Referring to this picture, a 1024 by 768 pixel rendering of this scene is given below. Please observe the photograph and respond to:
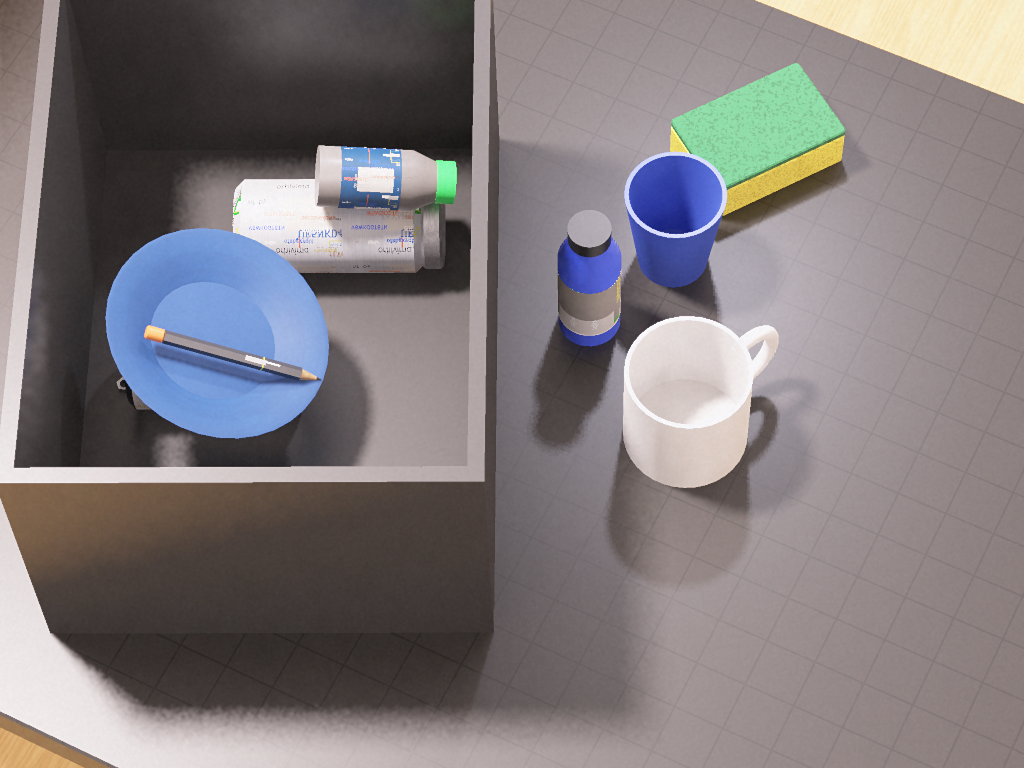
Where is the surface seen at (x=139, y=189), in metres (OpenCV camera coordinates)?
(-0.273, -0.142, 2.213)

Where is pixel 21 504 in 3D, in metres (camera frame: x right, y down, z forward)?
(-0.304, 0.075, 1.875)

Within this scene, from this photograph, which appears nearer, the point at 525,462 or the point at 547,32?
the point at 525,462

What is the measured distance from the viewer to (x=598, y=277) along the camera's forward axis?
2067 mm

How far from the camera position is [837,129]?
7.157 feet

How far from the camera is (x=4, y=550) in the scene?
2.074 meters

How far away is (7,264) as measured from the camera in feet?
7.176

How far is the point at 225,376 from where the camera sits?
2.041m

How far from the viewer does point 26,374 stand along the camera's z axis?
1901mm

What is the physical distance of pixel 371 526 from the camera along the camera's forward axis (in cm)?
189.8

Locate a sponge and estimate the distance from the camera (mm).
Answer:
[763, 135], 2180 mm

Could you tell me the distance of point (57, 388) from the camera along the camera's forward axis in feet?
6.606

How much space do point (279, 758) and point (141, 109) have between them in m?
0.497

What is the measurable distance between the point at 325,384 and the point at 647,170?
272mm

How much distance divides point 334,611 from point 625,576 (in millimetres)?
201

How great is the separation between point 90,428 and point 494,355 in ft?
0.952

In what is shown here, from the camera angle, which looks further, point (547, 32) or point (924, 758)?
point (547, 32)

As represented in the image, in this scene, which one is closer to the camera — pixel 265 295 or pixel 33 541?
pixel 33 541
